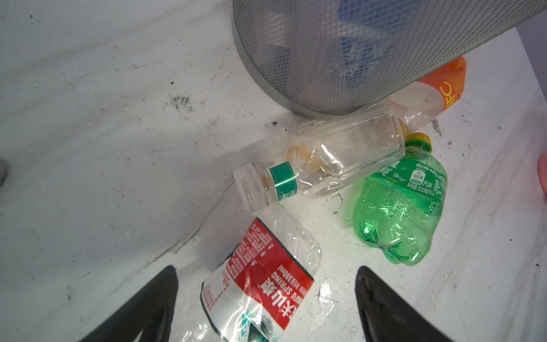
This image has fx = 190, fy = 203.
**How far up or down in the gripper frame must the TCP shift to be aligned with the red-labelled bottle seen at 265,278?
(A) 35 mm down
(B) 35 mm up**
A

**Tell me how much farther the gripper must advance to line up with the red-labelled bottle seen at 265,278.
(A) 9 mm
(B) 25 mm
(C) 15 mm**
B

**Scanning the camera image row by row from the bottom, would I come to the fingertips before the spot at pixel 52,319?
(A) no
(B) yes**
A

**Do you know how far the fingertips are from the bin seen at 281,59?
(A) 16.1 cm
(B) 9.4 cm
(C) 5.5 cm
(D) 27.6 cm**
A

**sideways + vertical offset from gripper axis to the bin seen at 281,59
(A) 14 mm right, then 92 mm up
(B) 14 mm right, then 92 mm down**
A

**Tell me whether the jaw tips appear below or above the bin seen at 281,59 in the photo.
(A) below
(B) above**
A

